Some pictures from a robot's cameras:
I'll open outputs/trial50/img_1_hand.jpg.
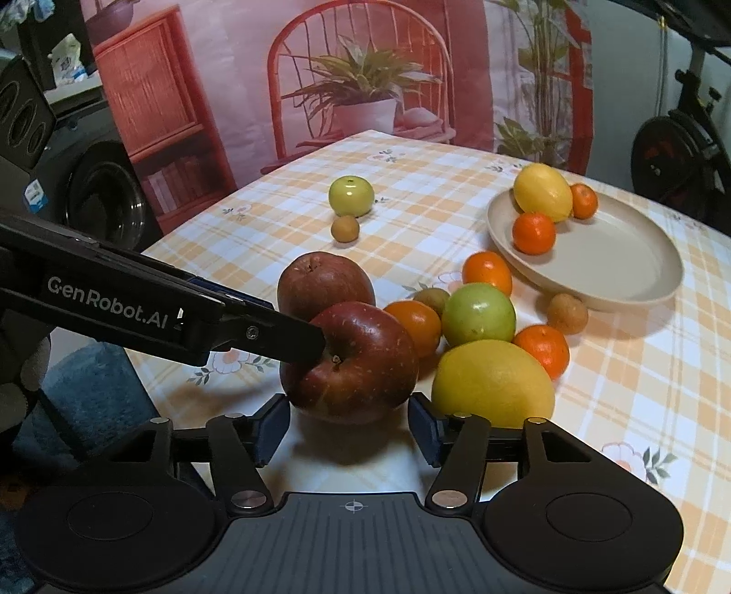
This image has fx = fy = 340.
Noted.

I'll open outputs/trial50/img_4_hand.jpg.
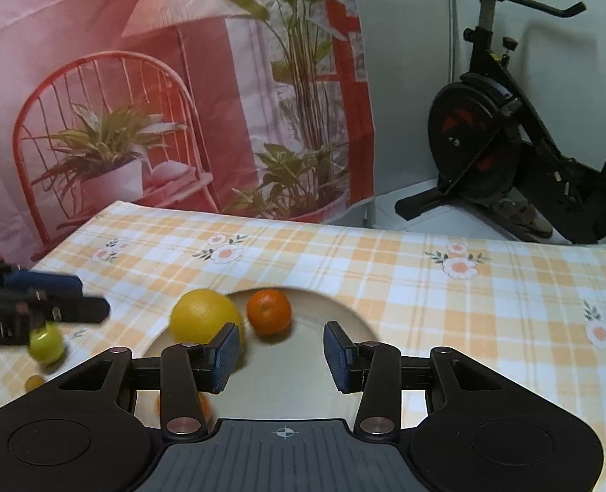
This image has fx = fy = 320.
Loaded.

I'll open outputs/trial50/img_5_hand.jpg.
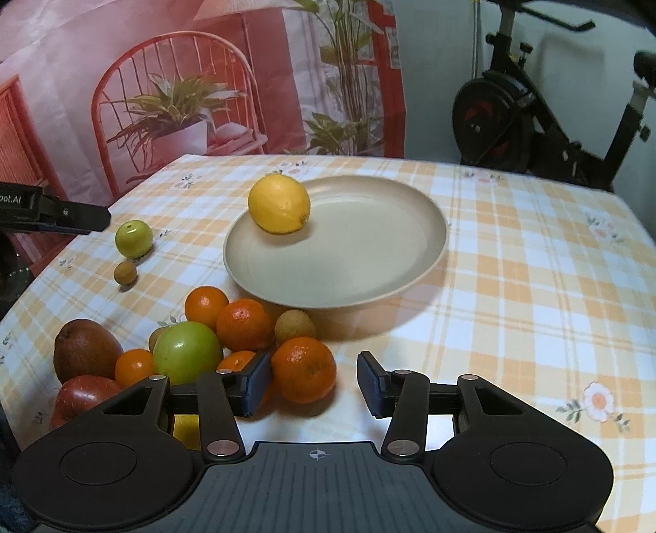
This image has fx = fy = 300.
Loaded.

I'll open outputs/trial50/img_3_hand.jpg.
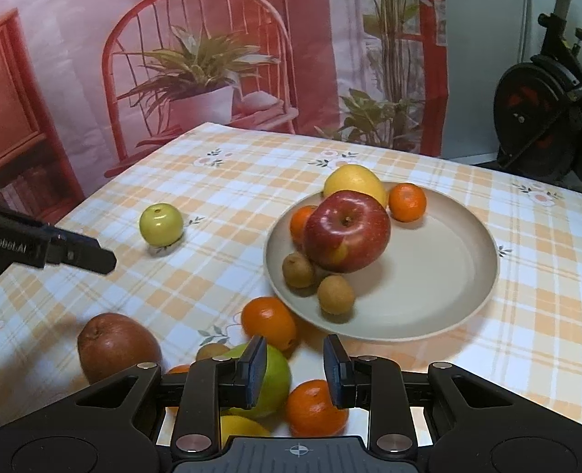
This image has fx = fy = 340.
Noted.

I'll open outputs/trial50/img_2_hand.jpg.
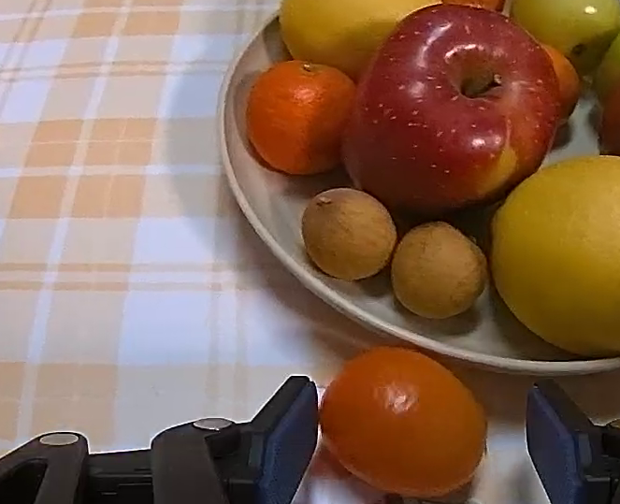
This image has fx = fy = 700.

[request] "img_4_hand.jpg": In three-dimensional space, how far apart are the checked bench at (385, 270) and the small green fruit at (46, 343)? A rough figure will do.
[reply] 0.36 m.
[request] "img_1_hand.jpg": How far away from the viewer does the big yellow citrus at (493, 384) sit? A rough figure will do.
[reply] 0.13 m.
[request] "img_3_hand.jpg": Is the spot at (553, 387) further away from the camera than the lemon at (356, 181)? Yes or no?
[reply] No.
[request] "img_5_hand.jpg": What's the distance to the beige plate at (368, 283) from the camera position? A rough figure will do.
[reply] 0.24 m.
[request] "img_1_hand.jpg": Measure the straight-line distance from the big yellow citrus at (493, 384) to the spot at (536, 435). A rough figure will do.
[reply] 0.06 m.
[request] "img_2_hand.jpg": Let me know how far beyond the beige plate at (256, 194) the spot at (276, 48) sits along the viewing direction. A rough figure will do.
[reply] 0.04 m.
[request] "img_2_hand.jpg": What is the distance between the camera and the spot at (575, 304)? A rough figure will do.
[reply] 0.17 m.
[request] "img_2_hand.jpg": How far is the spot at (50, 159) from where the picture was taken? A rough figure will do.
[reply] 0.25 m.
